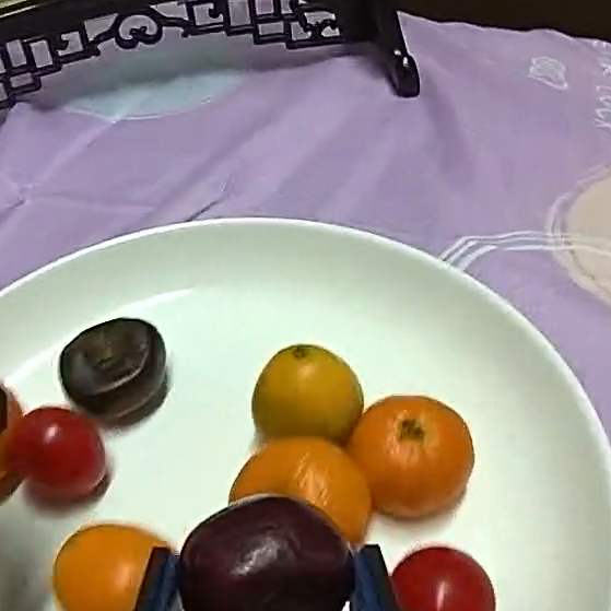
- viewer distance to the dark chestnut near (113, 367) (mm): 233
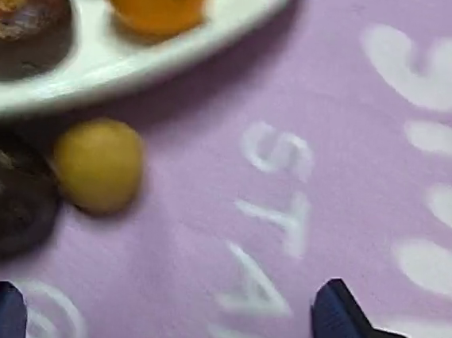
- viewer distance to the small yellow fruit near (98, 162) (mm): 123
